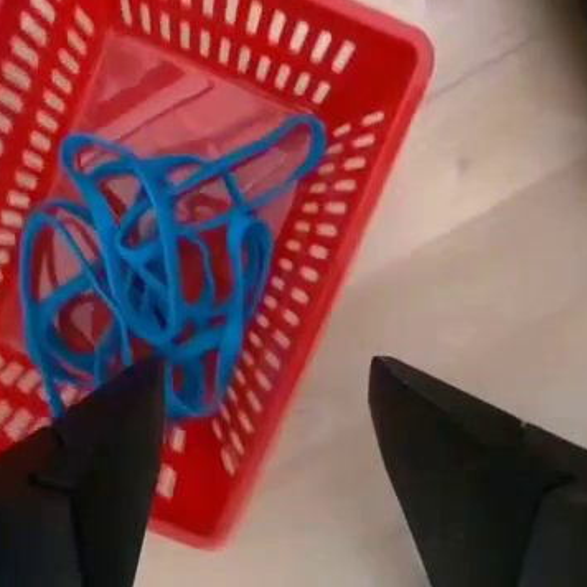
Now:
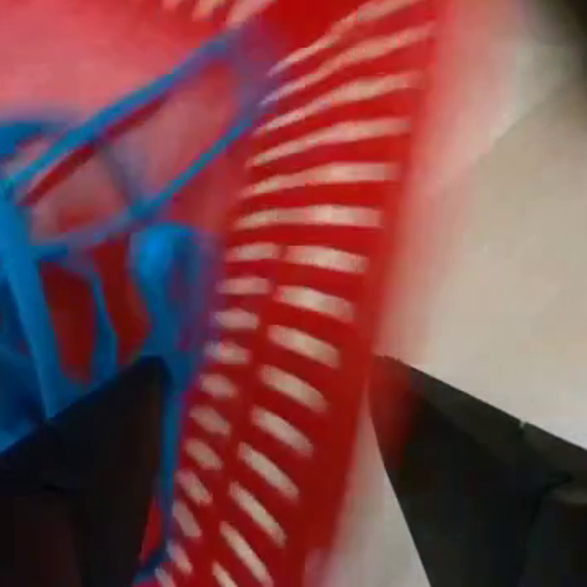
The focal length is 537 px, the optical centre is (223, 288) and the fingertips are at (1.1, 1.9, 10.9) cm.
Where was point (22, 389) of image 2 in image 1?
[153, 298]
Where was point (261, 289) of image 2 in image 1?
[293, 266]
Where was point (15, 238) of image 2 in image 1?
[167, 222]
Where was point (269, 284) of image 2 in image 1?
[297, 264]
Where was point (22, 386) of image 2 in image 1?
[153, 296]
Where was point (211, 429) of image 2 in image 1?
[254, 345]
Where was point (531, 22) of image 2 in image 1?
[577, 101]
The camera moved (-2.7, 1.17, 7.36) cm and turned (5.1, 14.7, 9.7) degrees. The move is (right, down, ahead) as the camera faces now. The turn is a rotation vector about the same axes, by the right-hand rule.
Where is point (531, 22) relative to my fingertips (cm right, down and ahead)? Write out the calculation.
Same point in image 1: (577, 101)
Lens distortion: small
Corrected for the turn = (577, 101) rotated by (-5.1, -14.7, -9.7) degrees = (372, 133)
Shift in x = 372 − 531 = -159 px
Pixels from centre = 372 − 223 = 149 px
Depth = (focal length × move right − pixels from centre × move ahead) ÷ shift = (537 × (-2.7) − 149 × 7.36) ÷ (-159) = (-1449.9 − 1096.64) ÷ (-159) = -2546.54 ÷ (-159) = 16.0 cm
Right of the camera = (x − centre x) × depth ÷ focal length = (531 − 223) × 16.0 ÷ 537 = 9.2 cm
Down from the camera = (y − centre y) × depth ÷ focal length = (22 − 288) × 16.0 ÷ 537 = -7.9 cm
Offset = (right, down, depth) − fingertips = (9.2, -7.9, 16.0) − (1.1, 1.9, 10.9) = (8.1, -9.8, 5.1) cm
Between the fingers? no
